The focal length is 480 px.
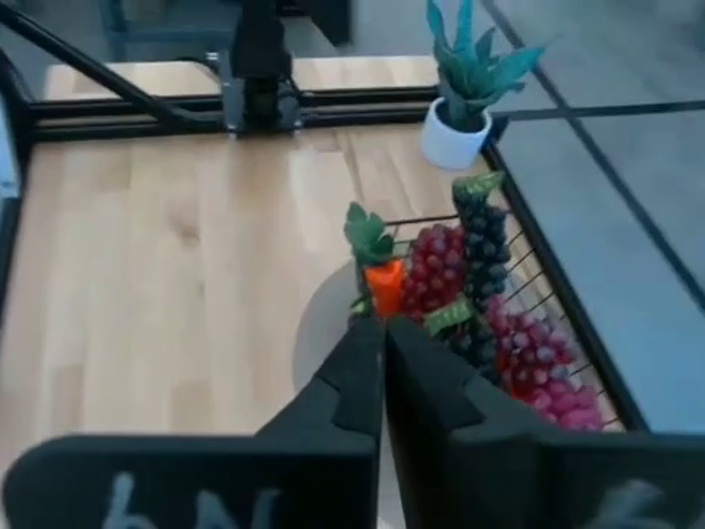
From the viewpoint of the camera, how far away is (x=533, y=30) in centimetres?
282.9

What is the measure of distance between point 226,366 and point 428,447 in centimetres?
52.6

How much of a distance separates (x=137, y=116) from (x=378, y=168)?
39.2 cm

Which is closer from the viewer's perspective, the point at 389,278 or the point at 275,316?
the point at 389,278

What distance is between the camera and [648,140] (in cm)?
233.2

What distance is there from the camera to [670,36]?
2996mm

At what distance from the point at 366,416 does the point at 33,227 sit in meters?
0.705

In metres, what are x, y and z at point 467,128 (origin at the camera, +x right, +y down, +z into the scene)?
(0.179, -0.213, 0.762)

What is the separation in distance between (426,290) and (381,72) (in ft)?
1.785

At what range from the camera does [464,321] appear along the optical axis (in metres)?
0.491

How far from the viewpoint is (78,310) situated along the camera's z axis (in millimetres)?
564

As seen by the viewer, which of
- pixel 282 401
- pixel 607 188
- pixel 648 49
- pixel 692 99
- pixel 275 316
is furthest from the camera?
pixel 648 49

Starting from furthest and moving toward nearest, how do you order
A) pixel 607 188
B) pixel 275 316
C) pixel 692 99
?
pixel 692 99
pixel 607 188
pixel 275 316

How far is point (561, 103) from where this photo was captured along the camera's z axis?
7.977ft

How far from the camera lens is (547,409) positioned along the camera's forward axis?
0.459m

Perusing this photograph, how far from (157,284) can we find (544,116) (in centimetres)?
219.4

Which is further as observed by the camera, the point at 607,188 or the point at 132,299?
the point at 607,188

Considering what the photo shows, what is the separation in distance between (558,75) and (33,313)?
8.921 feet

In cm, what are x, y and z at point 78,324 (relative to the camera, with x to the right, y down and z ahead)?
(-33.1, 7.2, 55.5)

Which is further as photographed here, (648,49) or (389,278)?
(648,49)

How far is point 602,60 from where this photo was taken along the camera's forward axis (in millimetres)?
2728

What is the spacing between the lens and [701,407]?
60.95 inches

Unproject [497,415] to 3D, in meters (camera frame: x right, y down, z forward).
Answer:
(0.019, 0.020, 0.064)
